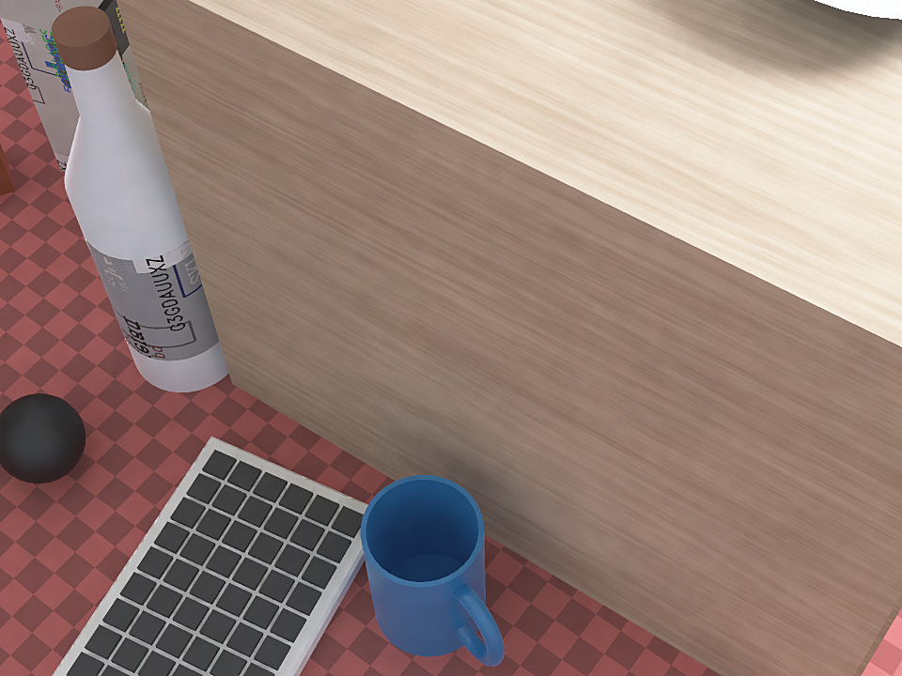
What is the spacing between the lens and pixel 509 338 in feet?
2.257

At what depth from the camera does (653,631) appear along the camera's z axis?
0.848m

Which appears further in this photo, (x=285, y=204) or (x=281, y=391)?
(x=281, y=391)

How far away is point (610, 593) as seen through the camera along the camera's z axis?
2.770 ft

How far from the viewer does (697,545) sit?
732 mm

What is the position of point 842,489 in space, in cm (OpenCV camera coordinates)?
(17.0, 6.6, 61.3)

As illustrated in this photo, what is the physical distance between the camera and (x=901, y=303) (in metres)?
0.530

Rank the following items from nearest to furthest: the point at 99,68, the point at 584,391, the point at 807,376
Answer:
the point at 807,376 < the point at 584,391 < the point at 99,68

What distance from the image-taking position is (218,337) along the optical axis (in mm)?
913

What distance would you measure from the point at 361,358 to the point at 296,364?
0.253 feet

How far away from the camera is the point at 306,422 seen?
931 mm

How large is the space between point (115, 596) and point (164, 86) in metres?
0.329

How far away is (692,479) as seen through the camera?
684mm

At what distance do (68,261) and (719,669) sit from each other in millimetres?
539

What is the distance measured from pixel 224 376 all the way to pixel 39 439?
0.136 meters

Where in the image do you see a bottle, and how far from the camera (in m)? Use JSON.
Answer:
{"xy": [133, 214], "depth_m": 0.801}

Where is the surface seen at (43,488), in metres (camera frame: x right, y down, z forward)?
(-0.266, 0.098, 0.920)

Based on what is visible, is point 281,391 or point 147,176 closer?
point 147,176
